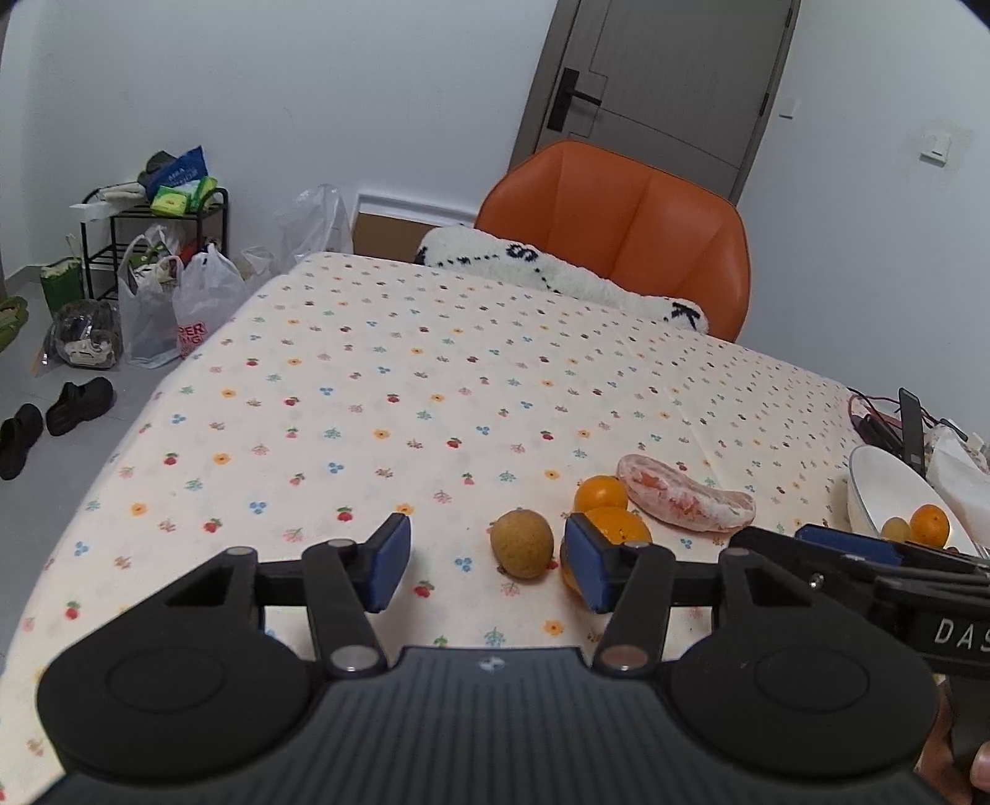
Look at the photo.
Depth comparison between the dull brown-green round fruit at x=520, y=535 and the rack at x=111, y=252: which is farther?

The rack

